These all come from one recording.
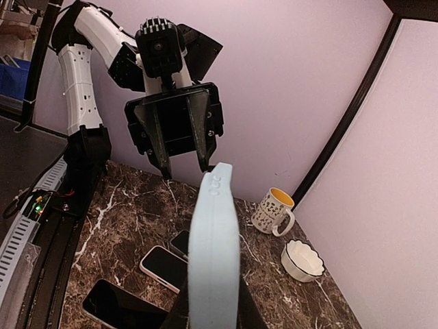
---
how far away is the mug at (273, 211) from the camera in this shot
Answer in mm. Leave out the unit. 639
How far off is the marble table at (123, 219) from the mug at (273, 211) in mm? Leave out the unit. 402
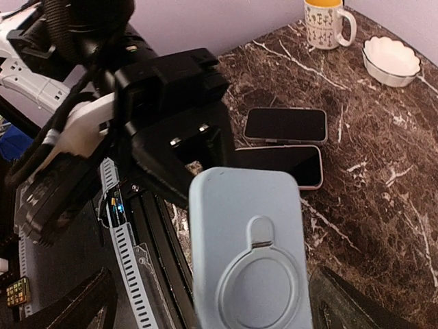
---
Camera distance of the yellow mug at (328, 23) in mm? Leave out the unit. 398
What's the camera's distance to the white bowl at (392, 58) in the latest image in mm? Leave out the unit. 386
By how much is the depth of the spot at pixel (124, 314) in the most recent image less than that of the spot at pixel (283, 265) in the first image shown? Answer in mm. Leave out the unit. 239
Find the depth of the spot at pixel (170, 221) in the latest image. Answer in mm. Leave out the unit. 393
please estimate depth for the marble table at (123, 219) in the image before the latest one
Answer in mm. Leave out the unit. 471
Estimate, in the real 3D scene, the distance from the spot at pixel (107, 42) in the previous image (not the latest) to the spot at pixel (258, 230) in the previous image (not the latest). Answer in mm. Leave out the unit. 614
